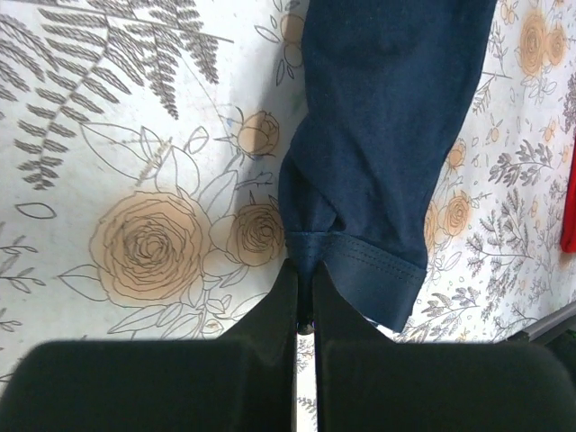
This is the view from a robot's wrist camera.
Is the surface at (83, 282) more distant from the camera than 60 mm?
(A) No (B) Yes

B

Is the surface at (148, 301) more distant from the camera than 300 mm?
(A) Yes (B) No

B

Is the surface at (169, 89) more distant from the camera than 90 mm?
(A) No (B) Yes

B

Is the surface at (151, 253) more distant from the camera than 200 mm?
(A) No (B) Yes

A

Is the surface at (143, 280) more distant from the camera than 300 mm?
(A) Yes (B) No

B

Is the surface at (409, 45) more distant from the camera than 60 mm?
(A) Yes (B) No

A

